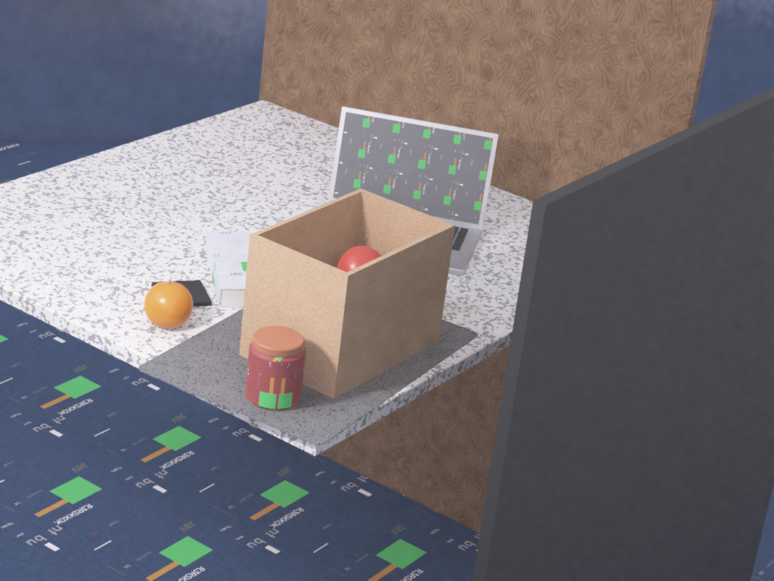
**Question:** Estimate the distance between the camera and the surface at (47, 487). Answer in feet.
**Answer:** 13.4 feet

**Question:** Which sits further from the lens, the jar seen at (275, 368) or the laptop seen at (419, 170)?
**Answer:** The laptop

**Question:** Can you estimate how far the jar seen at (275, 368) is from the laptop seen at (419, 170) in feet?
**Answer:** 2.8 feet

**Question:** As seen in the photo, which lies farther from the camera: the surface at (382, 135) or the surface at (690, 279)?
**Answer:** The surface at (382, 135)

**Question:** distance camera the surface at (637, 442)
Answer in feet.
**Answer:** 9.7 feet

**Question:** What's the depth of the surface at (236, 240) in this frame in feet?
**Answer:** 10.9 feet

